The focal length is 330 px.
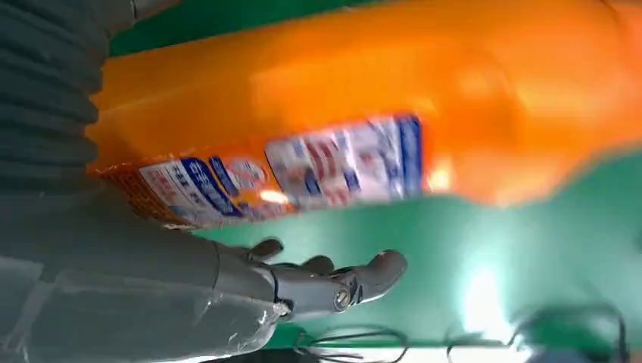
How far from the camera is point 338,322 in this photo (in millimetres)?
493

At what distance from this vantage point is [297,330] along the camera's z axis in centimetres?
54.3

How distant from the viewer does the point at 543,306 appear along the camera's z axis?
38.3 cm

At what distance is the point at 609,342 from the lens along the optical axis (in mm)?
460

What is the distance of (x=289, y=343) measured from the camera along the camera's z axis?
1.999ft

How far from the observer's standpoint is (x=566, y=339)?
1.518 feet

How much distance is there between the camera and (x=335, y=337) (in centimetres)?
55.6

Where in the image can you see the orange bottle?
(364, 113)
